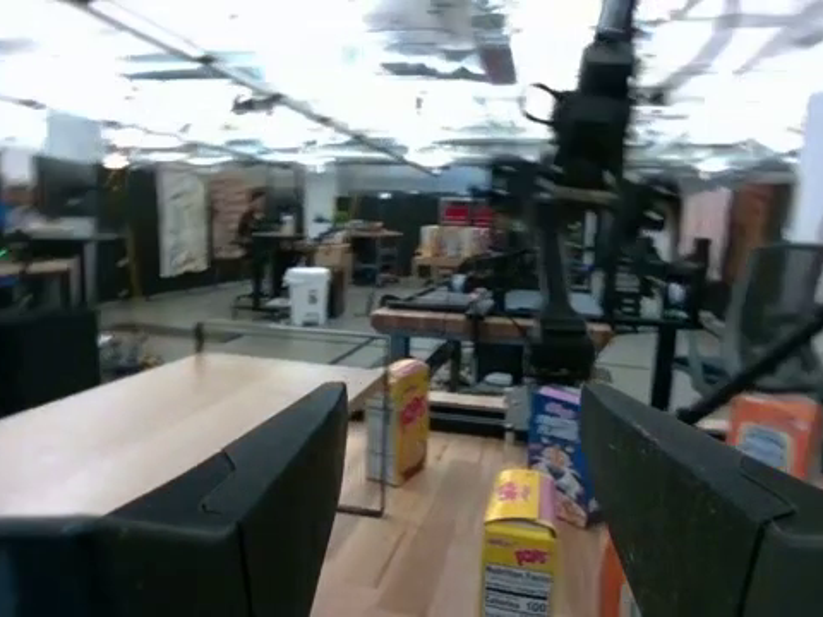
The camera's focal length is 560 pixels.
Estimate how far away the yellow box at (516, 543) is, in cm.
29.6
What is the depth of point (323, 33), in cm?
421.8
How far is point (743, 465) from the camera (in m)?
0.07
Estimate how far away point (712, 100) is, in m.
4.09
